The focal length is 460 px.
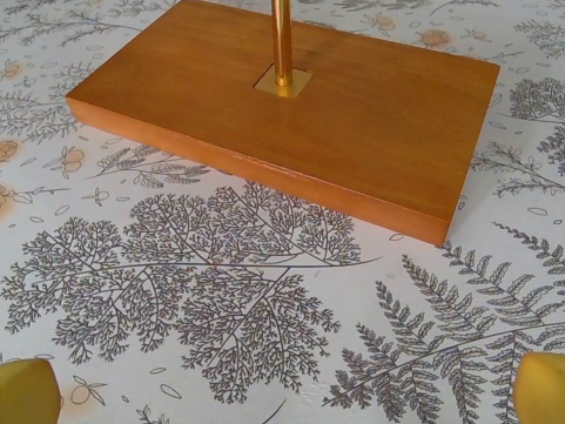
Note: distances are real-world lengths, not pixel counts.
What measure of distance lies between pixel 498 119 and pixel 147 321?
0.21 metres

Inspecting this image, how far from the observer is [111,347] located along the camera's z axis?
6.99 inches

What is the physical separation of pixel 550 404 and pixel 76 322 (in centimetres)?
16.7

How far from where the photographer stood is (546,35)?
0.986ft

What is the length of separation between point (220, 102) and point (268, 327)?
0.12 metres

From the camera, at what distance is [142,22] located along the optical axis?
33.1 cm

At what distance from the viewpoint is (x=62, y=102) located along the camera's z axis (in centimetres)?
27.6

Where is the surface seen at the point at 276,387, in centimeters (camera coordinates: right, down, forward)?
(-0.2, 6.3, 16.6)

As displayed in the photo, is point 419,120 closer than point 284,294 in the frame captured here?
No

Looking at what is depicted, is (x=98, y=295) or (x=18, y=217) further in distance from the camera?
(x=18, y=217)

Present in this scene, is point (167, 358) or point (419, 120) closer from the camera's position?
point (167, 358)

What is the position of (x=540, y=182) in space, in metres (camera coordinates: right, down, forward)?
(0.125, -0.014, 0.221)

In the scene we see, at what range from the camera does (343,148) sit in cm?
21.8

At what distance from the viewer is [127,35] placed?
1.054 ft

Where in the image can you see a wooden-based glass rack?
(289,113)

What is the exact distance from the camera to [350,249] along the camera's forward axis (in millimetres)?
202

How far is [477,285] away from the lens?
0.19 metres

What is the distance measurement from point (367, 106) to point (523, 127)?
8.8 centimetres
